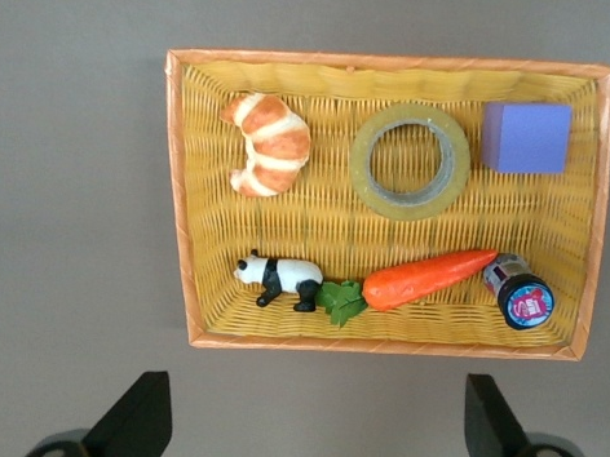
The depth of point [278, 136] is 460mm.
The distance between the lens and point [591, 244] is 446mm.
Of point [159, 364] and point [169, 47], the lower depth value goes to point [169, 47].
